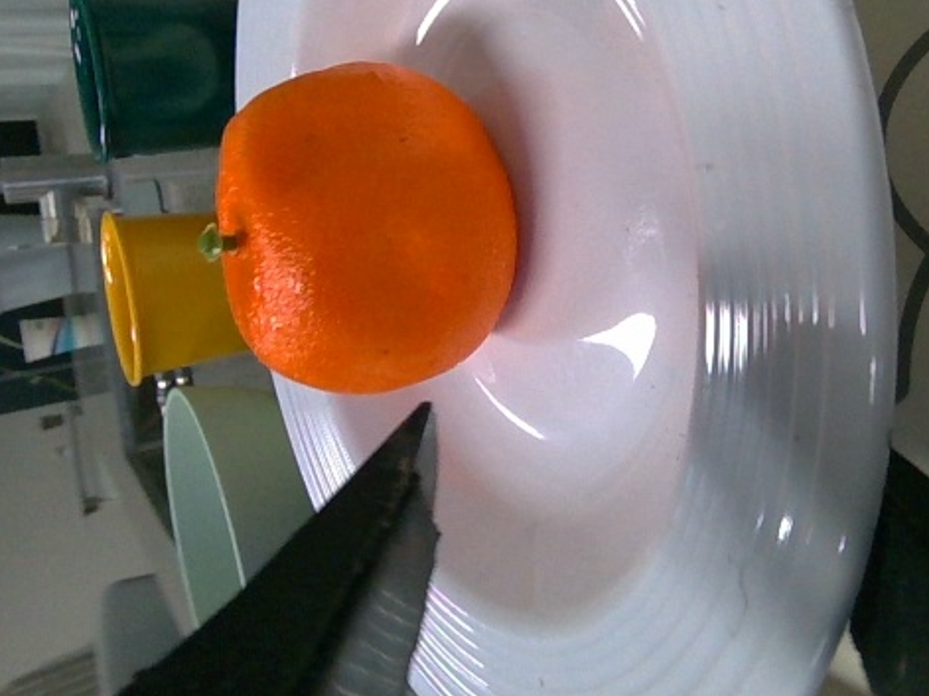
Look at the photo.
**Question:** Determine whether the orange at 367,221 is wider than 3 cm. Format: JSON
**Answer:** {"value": true}

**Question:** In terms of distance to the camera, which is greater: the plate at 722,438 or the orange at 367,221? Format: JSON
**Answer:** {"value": "orange"}

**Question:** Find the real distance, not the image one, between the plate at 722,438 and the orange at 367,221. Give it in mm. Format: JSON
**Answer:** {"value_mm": 84}

